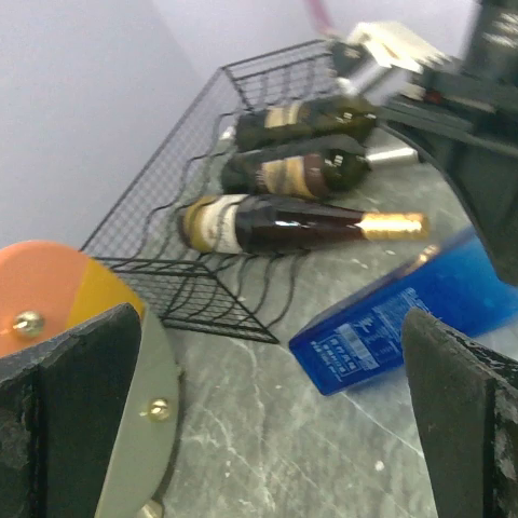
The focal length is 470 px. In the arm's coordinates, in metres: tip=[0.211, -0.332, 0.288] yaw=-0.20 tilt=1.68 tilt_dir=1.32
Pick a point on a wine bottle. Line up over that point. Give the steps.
Wine bottle: pixel (310, 169)
Where the gripper would land: below the picture
Gap right in the picture ≈ -0.057 m
Gap up in the picture ≈ 0.384 m
Picture right, in the arm's axes = (cos(yaw), sin(yaw)) = (cos(-0.20), sin(-0.20)) = (0.980, -0.199)
Picture up, in the arm's axes = (-sin(yaw), cos(yaw)) = (0.199, 0.980)
Move = gap right × picture right + gap up × picture up = -0.057 × (0.980, -0.199) + 0.384 × (0.199, 0.980) = (0.021, 0.388) m
Goal = tip + move = (0.211, -0.332) + (0.021, 0.388) = (0.232, 0.056) m
Length of the move = √(0.021² + 0.388²) = 0.389 m
Lined up already (within 0.02 m)? 0.389 ≥ 0.02, so no
